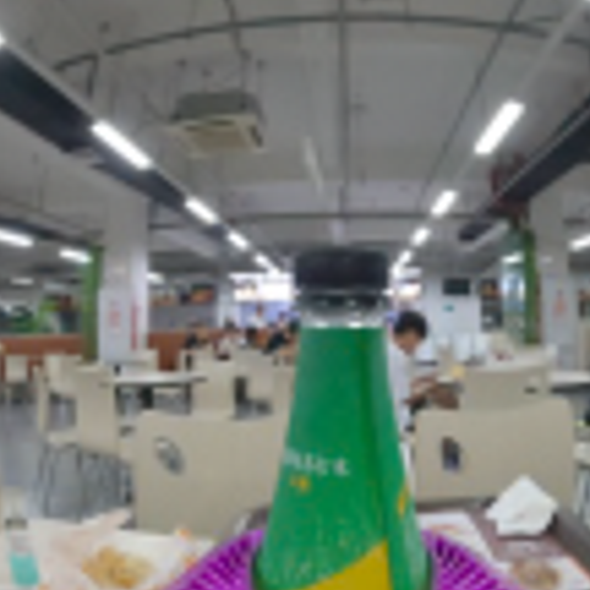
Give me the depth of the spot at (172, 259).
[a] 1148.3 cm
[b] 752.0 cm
b
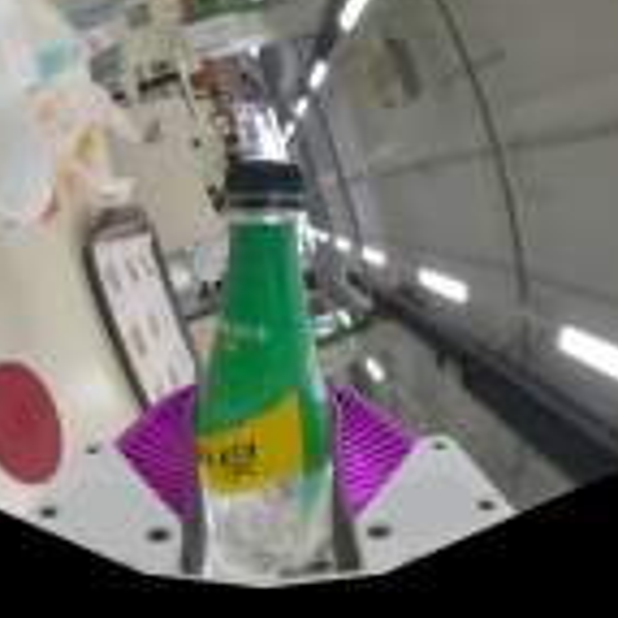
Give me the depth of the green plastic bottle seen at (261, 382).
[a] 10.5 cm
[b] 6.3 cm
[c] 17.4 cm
a
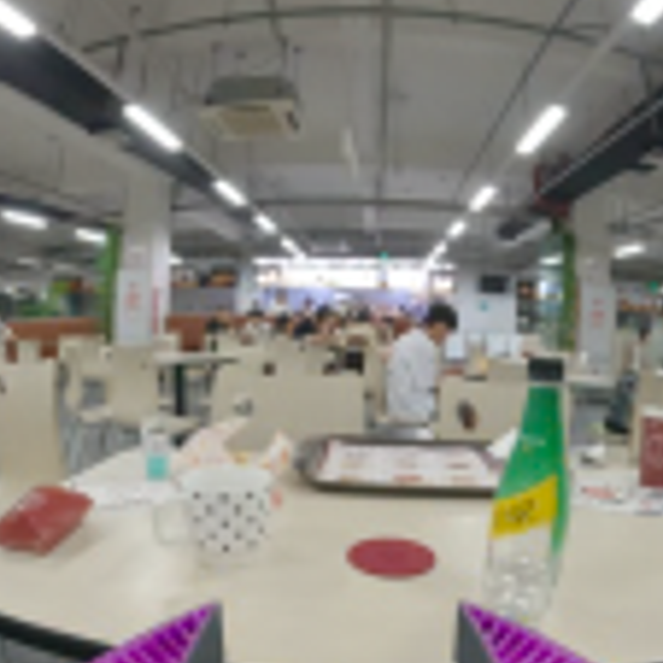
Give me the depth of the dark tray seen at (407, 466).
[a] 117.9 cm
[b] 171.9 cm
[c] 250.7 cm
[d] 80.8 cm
d
